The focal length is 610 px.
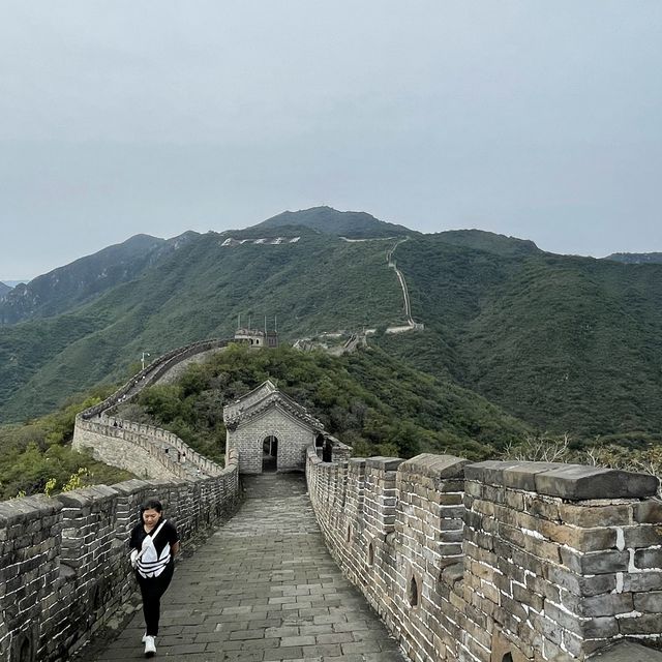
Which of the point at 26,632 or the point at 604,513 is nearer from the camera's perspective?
the point at 604,513

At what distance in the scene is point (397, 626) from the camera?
509cm

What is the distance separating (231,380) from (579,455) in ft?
61.4

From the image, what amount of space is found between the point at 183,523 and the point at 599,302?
7517 cm

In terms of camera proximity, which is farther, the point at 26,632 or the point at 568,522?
the point at 26,632

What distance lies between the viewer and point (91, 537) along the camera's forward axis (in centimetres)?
554

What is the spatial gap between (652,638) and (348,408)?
3012 cm

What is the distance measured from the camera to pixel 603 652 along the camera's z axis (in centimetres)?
237

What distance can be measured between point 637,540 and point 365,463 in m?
4.39

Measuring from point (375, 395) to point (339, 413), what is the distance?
832 centimetres

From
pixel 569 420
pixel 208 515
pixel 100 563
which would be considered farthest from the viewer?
pixel 569 420

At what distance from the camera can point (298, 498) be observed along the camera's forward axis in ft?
60.1

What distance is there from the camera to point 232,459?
72.0 ft

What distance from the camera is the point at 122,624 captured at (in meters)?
5.87

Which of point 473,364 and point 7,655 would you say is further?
point 473,364

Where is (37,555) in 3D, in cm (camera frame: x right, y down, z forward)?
(-209, 160, 434)

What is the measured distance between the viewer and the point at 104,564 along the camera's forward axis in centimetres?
593

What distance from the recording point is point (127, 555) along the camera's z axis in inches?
262

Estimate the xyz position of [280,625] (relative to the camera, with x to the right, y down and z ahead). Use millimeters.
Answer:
(-468, 2748, 5691)

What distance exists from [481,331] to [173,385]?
5105cm

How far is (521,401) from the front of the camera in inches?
2286

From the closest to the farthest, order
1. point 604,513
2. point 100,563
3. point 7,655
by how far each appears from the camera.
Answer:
point 604,513 < point 7,655 < point 100,563

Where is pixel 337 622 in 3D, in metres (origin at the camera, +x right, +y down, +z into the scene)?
(0.06, 2.74, 5.74)
